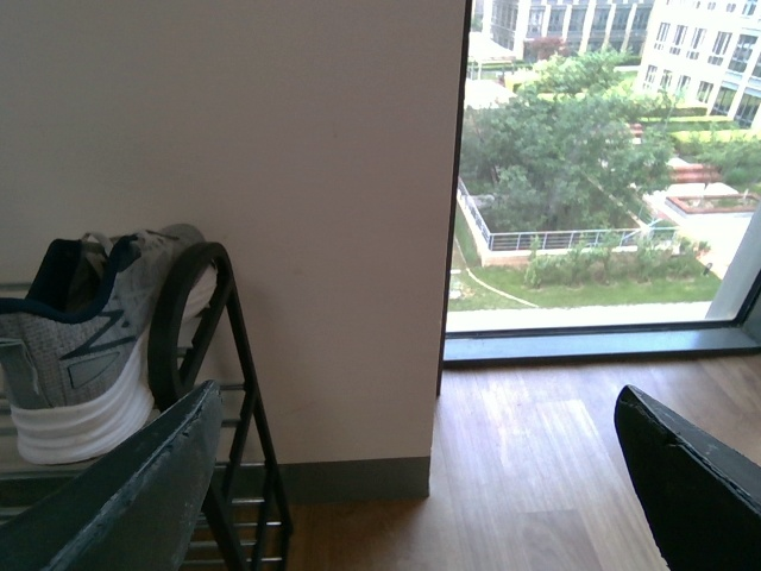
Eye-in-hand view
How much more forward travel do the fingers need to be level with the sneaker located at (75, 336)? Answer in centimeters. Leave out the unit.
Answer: 14
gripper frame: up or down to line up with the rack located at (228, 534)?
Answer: down
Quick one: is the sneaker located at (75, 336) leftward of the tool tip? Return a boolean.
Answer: true
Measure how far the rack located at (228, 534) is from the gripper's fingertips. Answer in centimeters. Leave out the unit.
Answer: 41
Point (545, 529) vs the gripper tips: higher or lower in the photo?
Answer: lower
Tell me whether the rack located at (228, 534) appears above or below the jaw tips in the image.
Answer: below
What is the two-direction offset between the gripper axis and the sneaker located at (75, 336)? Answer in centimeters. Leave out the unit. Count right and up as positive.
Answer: [-18, -9]
